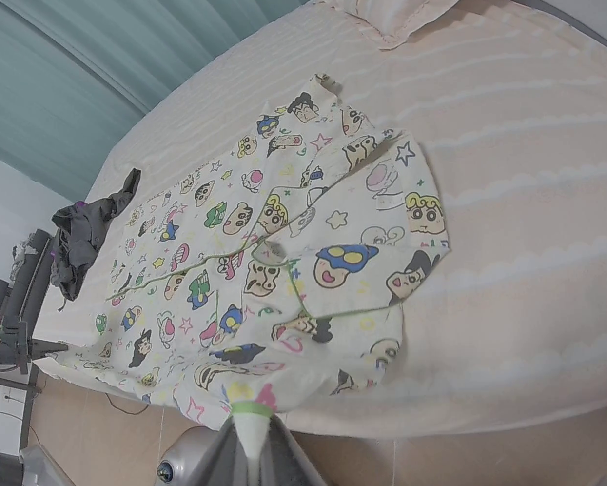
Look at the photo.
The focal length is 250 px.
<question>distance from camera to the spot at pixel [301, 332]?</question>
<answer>Around 21.1 centimeters</answer>
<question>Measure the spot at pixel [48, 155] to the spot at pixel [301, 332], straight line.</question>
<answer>Around 276.8 centimeters</answer>
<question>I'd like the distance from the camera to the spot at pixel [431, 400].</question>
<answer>Around 16.6 centimeters</answer>
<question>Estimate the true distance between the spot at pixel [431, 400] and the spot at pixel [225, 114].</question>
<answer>Around 66.3 centimeters</answer>
